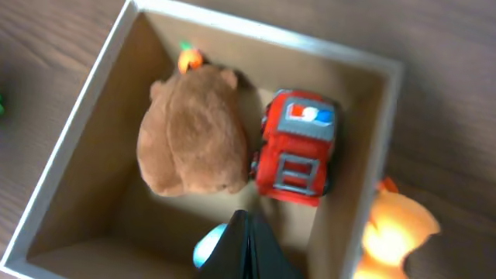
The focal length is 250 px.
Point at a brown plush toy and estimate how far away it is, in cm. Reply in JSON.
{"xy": [191, 140], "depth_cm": 16.2}
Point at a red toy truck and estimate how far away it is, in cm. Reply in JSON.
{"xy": [290, 162], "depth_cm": 18.5}
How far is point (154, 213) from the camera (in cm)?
23.6
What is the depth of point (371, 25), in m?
0.272
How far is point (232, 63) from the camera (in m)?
0.220
